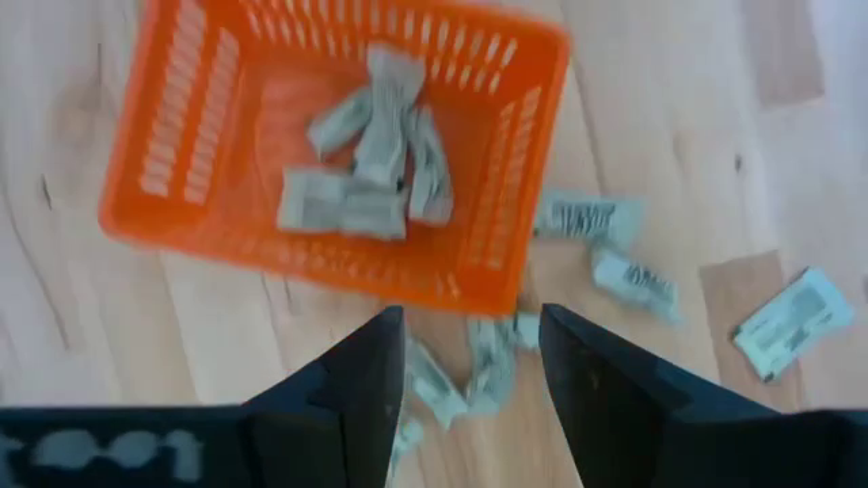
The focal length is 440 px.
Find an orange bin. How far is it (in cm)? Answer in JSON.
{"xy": [248, 63], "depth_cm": 20.8}
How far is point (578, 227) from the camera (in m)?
0.22
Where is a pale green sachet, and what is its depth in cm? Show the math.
Location: (809, 311)
Edges: (748, 356), (837, 290)
Size in pixels = √((837 − 748)² + (356 − 290)²) = 111 px
Real size ≈ 6.1 cm
Depth = focal length × real size ÷ size in pixels = 440 × 6.1 ÷ 111 = 24.2 cm
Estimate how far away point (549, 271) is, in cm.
22.4
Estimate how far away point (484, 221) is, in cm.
20.1
